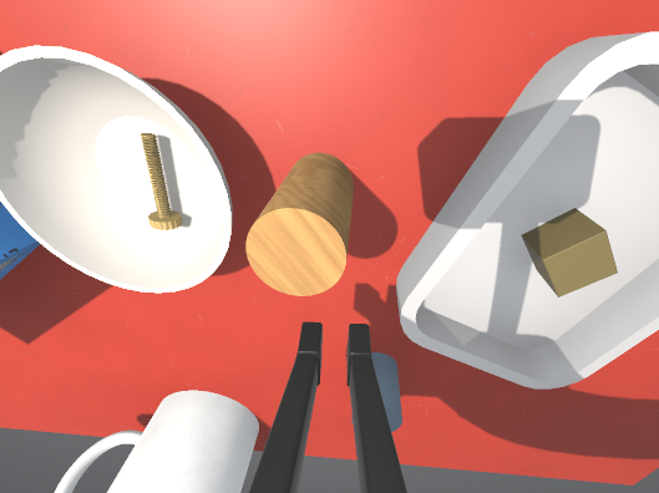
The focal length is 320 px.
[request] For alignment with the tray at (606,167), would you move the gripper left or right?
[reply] right
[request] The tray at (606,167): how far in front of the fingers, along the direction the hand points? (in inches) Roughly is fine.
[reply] 2in
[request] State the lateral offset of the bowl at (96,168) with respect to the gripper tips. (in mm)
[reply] left 113mm
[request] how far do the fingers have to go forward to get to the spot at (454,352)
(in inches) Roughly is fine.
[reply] 1in
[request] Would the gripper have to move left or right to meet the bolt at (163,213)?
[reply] left
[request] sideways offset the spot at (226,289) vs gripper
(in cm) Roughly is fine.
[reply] left 7cm
